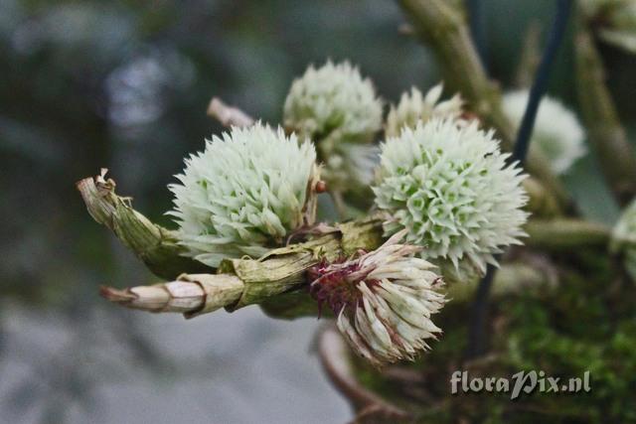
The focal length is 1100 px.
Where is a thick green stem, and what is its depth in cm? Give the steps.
Pixel: (136, 229)
Edge pixels: (79, 181), (210, 271)
Size in the image = √((210 - 79)² + (271 - 181)²) = 159 px
Real size ≈ 3.4 cm
Depth = focal length × real size / size in the image = 1100 × 3.4 / 159 = 23.5 cm
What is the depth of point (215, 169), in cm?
23.4
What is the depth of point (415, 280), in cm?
21.6
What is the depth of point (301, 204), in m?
0.24
